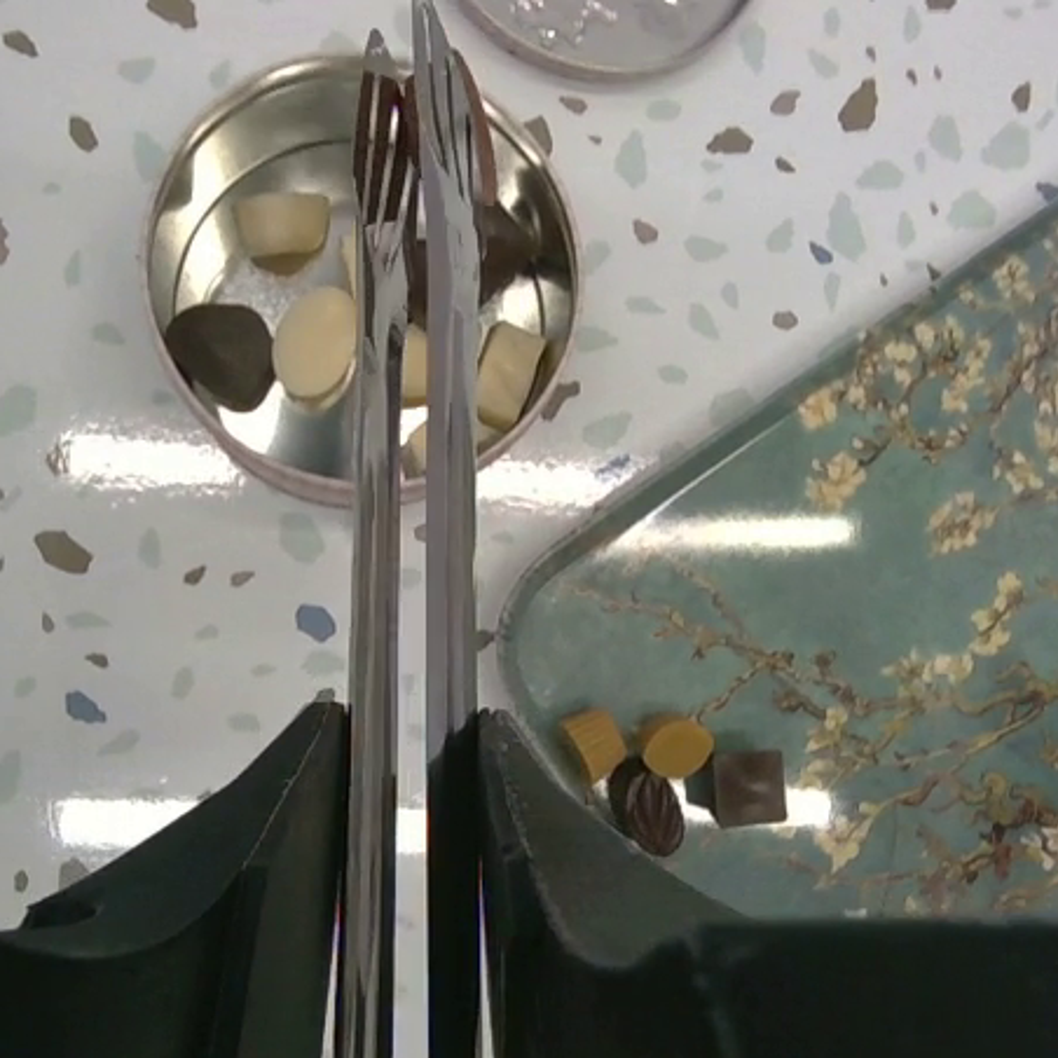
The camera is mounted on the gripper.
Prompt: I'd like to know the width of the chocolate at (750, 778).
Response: Around 2.6 cm, I'd say.

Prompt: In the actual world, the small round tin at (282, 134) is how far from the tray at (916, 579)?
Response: About 28.7 cm, straight-line.

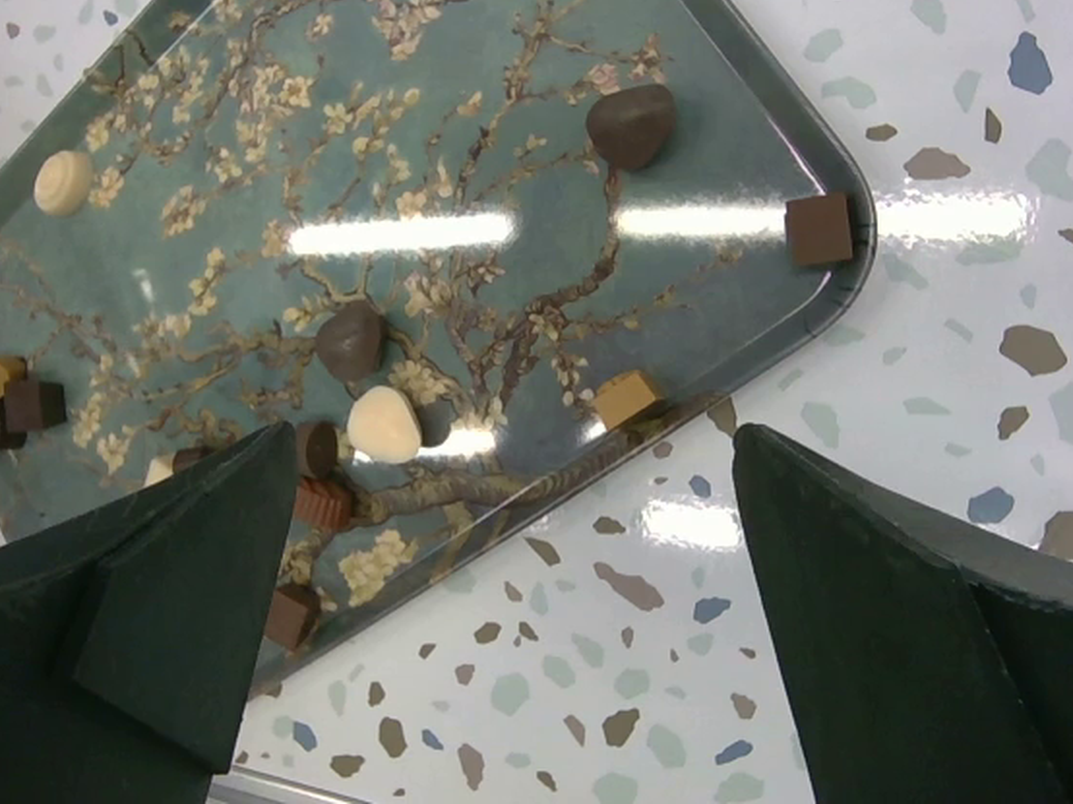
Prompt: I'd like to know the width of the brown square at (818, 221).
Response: Around 2.0 cm, I'd say.

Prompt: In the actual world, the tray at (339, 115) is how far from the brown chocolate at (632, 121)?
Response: About 14.4 cm, straight-line.

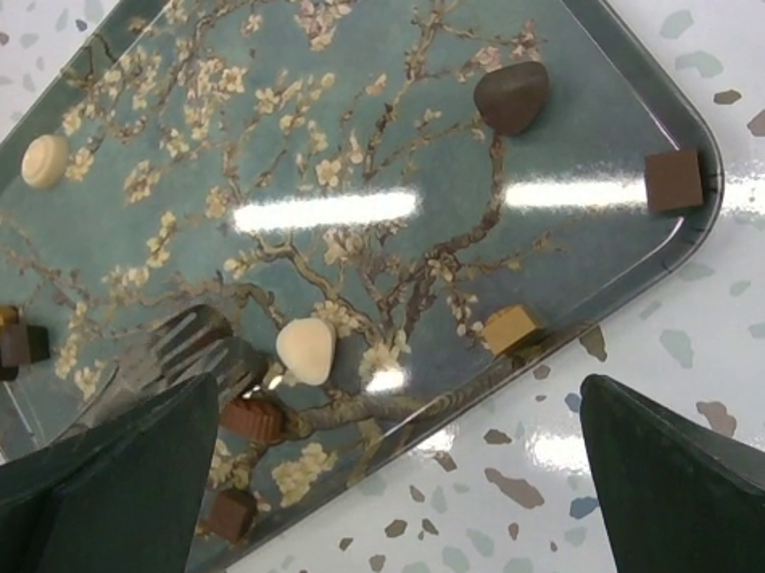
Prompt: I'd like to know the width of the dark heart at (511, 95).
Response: Around 3.1 cm, I'd say.

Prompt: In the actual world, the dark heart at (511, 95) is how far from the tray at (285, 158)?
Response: About 13.1 cm, straight-line.

